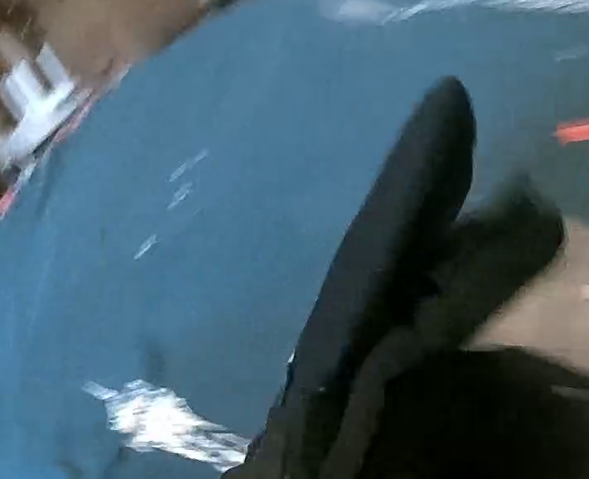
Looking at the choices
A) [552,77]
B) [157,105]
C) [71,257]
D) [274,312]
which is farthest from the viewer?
[157,105]

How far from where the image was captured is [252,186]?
0.42 m

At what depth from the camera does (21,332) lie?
0.41 m

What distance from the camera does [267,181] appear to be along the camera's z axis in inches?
16.38

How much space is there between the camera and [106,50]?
142.1 centimetres

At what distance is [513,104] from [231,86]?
338mm

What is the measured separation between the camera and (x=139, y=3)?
1.40m

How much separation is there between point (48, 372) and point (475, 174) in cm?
35.2

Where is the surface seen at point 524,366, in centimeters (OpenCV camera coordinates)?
(11.0, 5.9, 22.0)

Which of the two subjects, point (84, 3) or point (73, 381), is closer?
point (73, 381)

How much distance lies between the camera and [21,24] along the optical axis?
1.43m

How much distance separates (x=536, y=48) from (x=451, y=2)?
0.616 ft

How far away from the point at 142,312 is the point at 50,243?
0.707ft

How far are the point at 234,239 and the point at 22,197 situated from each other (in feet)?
1.53

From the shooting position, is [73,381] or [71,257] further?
[71,257]

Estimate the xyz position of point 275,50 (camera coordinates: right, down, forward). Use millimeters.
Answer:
(-26, -246, 629)

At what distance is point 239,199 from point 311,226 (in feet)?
0.27

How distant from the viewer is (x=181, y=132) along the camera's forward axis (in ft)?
1.82

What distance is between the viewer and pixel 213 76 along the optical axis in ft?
2.11

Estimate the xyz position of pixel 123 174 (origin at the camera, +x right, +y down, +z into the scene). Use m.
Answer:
(-0.190, -0.075, 0.542)

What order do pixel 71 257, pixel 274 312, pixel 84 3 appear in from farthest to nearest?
pixel 84 3 → pixel 71 257 → pixel 274 312

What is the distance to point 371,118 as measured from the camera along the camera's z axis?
427mm

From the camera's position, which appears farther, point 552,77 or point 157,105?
point 157,105
